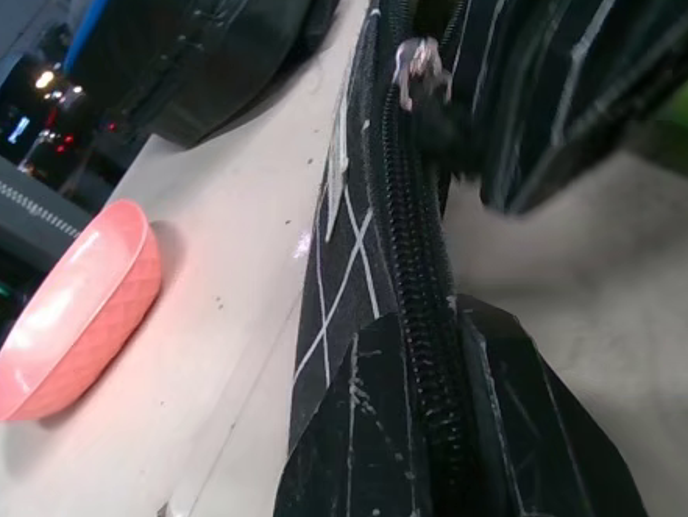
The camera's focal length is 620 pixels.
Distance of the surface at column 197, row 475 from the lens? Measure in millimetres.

239 millimetres.

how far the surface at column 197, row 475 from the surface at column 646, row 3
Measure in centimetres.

22.3 centimetres.

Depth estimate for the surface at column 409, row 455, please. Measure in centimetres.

6.1 centimetres.

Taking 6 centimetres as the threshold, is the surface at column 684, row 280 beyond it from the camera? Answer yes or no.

Yes.

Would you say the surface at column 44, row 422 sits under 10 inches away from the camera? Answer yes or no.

No.

